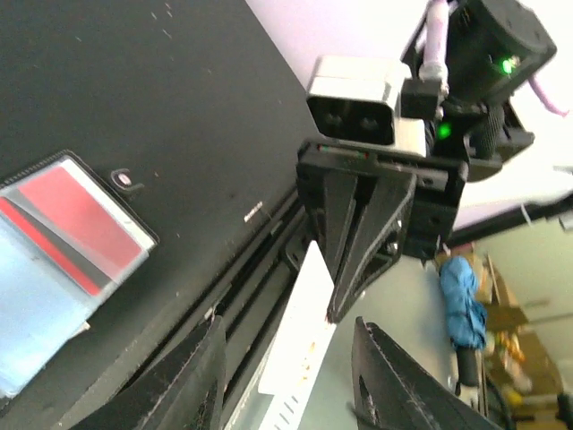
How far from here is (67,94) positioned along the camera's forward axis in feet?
0.93

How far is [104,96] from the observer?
0.31m

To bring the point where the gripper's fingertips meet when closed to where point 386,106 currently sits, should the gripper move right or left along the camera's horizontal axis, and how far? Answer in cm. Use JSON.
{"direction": "right", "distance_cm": 4.2}

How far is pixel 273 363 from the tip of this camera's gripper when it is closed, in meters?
0.05

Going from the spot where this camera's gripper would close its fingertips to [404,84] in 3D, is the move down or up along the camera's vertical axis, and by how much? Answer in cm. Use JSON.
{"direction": "up", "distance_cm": 9.1}

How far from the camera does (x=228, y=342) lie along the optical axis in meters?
0.31

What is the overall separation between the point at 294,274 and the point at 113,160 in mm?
224

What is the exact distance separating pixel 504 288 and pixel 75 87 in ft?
12.67

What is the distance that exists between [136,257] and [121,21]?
0.842 feet

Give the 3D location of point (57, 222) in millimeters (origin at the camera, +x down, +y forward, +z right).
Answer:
(3, 234, -155)

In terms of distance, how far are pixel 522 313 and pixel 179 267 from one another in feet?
12.55

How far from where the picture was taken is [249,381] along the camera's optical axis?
30.7 cm

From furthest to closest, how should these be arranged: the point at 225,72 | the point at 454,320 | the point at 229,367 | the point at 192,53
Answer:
the point at 454,320 > the point at 225,72 > the point at 192,53 > the point at 229,367

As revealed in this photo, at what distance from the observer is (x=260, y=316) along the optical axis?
347 millimetres

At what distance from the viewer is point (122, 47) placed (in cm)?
34.7

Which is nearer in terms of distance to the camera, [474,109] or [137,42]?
[474,109]

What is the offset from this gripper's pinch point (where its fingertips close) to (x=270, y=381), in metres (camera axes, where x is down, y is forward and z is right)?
(0.033, 0.045, -0.007)

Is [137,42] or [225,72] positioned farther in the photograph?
[225,72]

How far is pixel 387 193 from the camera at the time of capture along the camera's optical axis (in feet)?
0.60

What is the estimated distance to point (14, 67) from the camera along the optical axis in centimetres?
26.1

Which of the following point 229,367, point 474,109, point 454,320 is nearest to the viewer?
point 474,109

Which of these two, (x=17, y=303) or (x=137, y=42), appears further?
(x=137, y=42)

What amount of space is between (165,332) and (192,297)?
38 millimetres

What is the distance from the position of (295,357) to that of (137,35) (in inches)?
14.63

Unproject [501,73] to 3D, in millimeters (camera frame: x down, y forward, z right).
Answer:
(-84, 203, 125)

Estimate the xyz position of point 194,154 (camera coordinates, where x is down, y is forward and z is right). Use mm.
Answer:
(-66, 366, -97)

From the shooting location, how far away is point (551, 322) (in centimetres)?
320.2
